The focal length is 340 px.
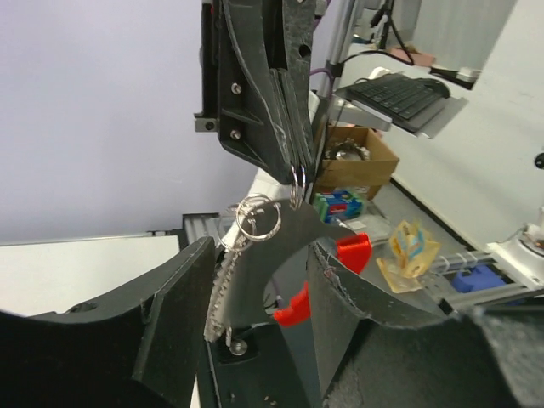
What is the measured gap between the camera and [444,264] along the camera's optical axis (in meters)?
0.83

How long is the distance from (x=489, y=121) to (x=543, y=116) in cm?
32.3

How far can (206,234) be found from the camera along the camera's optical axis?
812 mm

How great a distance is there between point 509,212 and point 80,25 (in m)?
2.61

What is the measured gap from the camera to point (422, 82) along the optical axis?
805 mm

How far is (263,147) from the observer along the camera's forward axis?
19.6 centimetres

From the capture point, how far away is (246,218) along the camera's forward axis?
165 millimetres

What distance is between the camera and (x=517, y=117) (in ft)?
7.08

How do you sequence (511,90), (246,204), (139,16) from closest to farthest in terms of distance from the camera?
(246,204), (139,16), (511,90)

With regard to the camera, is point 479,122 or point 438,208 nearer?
point 479,122

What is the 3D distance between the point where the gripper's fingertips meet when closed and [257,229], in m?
0.02

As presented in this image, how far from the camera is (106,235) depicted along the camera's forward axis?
0.80 metres

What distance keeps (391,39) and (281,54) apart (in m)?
0.44

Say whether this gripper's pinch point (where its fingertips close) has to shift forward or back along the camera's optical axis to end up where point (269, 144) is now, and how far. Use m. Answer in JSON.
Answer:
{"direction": "forward", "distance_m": 0.038}

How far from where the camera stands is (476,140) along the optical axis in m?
2.40

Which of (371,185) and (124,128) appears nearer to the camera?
(124,128)

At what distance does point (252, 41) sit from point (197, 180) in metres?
0.63

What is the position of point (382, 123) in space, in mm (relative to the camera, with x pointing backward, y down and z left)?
(-800, -202, -270)

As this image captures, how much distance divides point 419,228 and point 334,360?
69.0 centimetres

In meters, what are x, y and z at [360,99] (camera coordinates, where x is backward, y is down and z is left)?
(-0.600, -0.196, -0.163)

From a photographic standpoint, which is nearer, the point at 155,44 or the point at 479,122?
the point at 155,44

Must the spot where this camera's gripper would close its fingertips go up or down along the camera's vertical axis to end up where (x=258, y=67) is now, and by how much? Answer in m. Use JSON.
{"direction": "up", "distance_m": 0.095}

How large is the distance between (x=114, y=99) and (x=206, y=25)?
0.51 meters

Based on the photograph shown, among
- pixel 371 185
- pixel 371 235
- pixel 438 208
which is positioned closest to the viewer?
pixel 371 235

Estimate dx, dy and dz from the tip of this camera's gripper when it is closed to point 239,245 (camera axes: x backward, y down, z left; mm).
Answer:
(-17, 1, 10)

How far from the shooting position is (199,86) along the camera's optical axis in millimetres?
670

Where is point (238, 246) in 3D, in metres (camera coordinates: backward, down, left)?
(-0.166, 0.019, 0.016)
